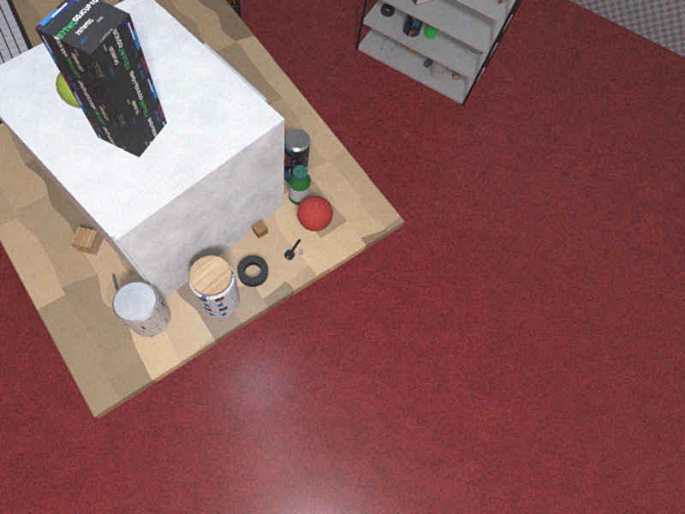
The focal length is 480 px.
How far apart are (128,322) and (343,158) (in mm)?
572

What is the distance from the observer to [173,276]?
879 mm

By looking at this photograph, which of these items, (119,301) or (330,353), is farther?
(330,353)

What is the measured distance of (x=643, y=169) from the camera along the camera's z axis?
227.7 centimetres

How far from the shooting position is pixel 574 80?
244.1 cm

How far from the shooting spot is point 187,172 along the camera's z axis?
2.339 ft

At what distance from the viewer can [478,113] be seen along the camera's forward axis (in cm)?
228.6

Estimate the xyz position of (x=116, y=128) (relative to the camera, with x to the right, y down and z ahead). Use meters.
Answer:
(-0.311, -0.176, 0.662)

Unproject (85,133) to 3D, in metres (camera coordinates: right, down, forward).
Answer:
(-0.383, -0.184, 0.717)

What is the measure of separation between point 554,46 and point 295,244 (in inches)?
87.24

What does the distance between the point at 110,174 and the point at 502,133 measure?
1.956 metres

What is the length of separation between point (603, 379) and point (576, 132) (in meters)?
1.168

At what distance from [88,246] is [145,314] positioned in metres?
0.219

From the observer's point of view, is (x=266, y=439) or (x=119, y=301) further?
(x=266, y=439)

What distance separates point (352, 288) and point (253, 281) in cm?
96.6

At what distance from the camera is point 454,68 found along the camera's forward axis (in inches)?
84.79

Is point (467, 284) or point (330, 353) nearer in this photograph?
point (330, 353)

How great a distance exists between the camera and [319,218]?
0.962 meters

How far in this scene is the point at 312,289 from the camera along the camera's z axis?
1.858 metres

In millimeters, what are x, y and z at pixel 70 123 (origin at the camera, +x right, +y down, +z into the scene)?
(-407, -199, 721)

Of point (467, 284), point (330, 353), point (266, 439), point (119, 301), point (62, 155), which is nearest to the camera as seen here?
point (62, 155)

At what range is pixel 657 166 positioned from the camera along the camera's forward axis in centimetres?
229.3

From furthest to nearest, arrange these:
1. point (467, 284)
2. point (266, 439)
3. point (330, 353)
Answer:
point (467, 284), point (330, 353), point (266, 439)
